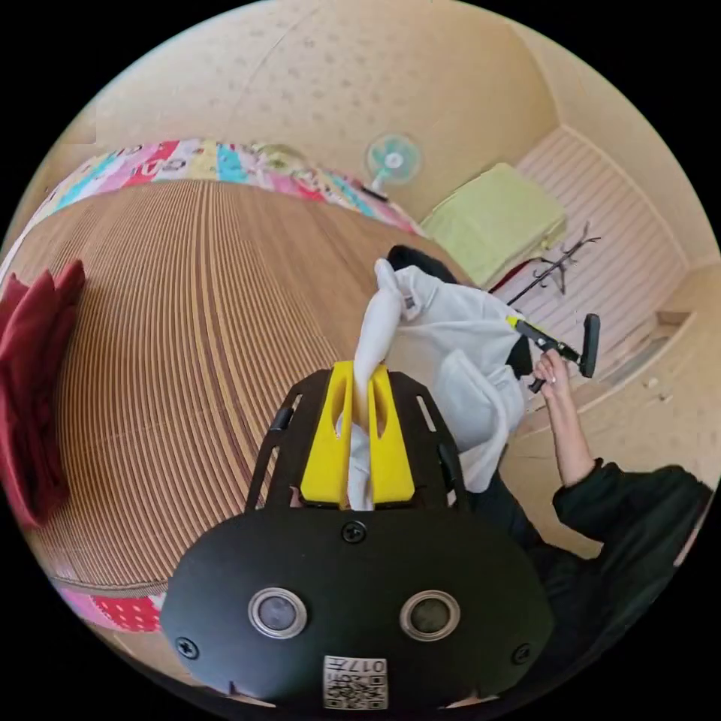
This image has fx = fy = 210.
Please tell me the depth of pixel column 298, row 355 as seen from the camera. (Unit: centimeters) 28.7
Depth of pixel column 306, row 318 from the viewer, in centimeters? 33.2
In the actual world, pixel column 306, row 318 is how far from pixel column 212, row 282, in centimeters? 16.5
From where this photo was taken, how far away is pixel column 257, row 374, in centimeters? 24.1
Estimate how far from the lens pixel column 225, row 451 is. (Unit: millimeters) 178
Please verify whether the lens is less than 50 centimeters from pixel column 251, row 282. yes
